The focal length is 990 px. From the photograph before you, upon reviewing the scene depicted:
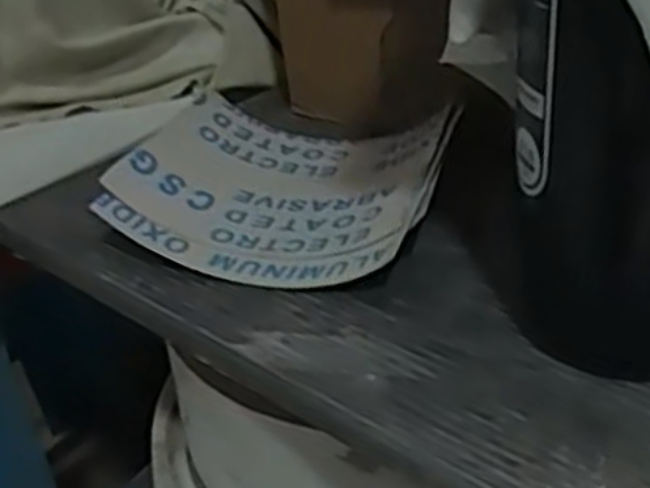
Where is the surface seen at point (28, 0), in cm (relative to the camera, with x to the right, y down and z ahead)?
(-16.9, -13.9, 57.7)

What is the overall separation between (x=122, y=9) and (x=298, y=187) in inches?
8.92

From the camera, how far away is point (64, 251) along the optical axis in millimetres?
424

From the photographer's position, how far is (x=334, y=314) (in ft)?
1.18

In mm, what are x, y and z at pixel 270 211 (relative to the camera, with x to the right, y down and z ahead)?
(-23, -14, 428)

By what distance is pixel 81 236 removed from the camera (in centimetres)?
43.4

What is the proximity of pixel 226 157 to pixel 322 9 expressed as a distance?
0.09 metres

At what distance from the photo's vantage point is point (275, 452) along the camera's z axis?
39.1 cm

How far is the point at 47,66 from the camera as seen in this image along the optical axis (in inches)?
23.21

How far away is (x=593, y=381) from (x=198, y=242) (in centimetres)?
17.1

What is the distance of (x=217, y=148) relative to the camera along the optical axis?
46.3cm

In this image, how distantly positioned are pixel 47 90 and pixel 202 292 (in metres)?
0.27

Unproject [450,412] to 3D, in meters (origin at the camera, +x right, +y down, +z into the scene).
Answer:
(0.039, 0.052, 0.304)

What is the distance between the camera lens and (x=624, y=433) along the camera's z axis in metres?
0.29

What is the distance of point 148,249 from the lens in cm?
39.8

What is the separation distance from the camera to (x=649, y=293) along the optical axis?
0.982 ft

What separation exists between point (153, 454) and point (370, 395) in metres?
0.21

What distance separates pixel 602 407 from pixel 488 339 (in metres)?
0.05
